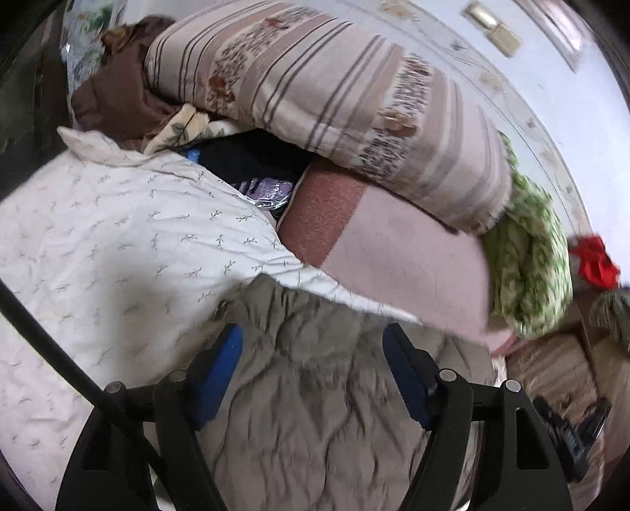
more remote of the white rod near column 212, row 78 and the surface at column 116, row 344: not in frame
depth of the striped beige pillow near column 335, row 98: 299 millimeters
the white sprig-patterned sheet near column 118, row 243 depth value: 269 millimeters
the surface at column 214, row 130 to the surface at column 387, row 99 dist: 306 millimeters
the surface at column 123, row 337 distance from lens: 215 millimeters
